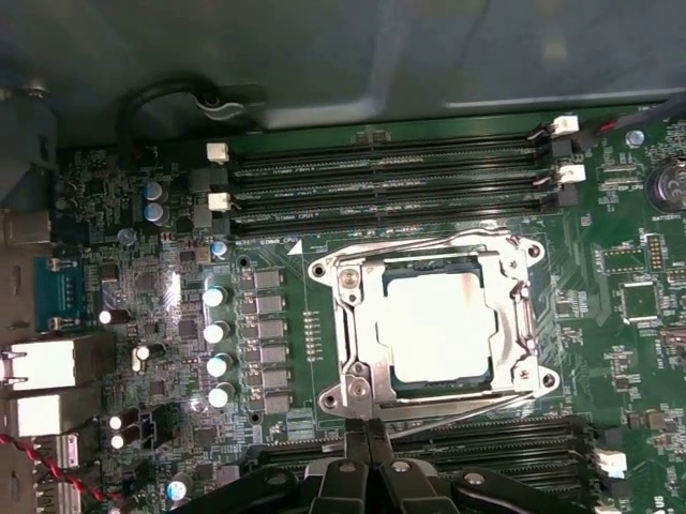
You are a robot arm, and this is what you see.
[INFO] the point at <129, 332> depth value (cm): 17.9
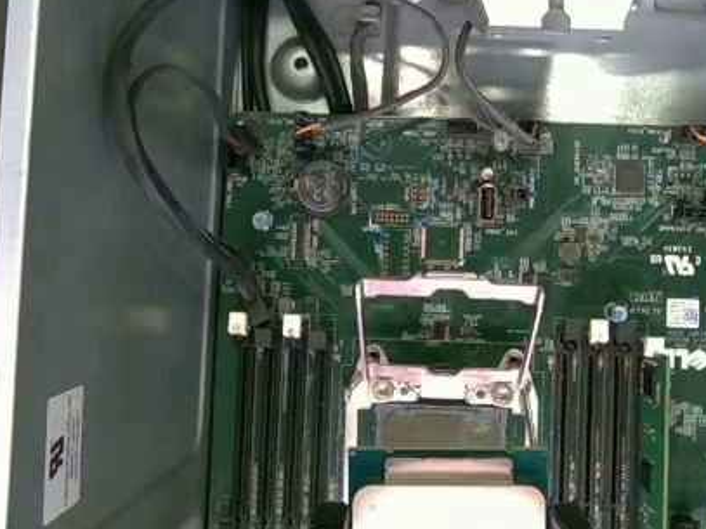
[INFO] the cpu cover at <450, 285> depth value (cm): 23.5
